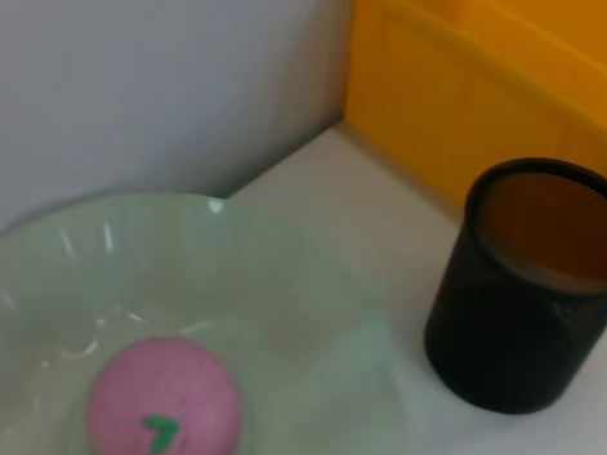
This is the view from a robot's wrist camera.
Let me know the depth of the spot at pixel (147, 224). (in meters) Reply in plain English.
The spot at pixel (147, 224) sits 0.398 meters from the camera.
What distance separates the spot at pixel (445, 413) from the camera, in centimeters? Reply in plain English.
The spot at pixel (445, 413) is at a depth of 39.7 centimeters.
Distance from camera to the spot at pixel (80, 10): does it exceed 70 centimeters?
no
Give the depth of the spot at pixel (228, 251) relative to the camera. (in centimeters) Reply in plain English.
Along the camera's viewing axis, the spot at pixel (228, 251) is 40.4 centimeters out.
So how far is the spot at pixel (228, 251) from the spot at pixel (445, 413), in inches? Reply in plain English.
The Euclidean distance from the spot at pixel (228, 251) to the spot at pixel (445, 413) measures 5.4 inches.
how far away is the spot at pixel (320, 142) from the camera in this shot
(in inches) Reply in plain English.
The camera is separated from the spot at pixel (320, 142) by 20.5 inches.
